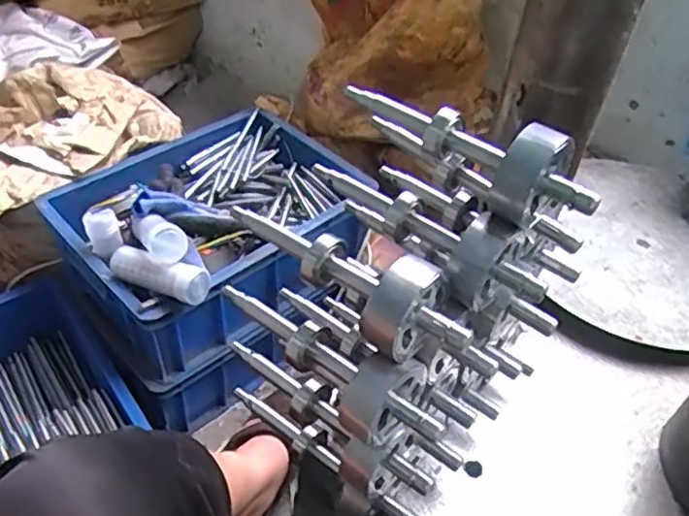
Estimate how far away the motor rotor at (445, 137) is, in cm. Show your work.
Opposite edges: (346, 89), (597, 206)
Real size ≈ 15.4 cm
Size in the image = √((597 - 346)² + (206 - 89)²) = 277 px
Focal length ≈ 640 px
Distance = focal length × real size / size in the image = 640 × 15.4 / 277 = 35.6 cm
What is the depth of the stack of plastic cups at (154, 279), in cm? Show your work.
Opposite edges: (110, 258), (208, 290)
Real size ≈ 12.2 cm
Size in the image = √((208 - 110)² + (290 - 258)²) = 103 px
Distance = focal length × real size / size in the image = 640 × 12.2 / 103 = 75.8 cm
